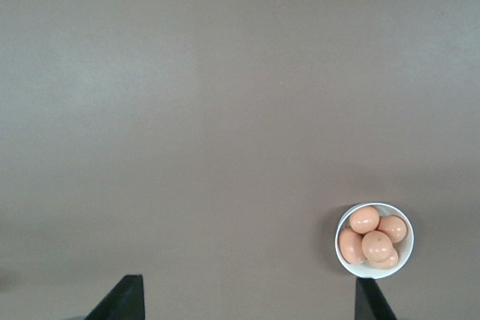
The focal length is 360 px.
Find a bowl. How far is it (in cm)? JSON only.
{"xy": [364, 271], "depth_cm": 54.1}
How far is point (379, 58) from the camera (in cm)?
54.8
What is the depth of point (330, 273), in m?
0.59
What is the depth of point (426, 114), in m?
0.56
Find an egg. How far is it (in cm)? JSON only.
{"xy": [364, 220], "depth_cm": 53.1}
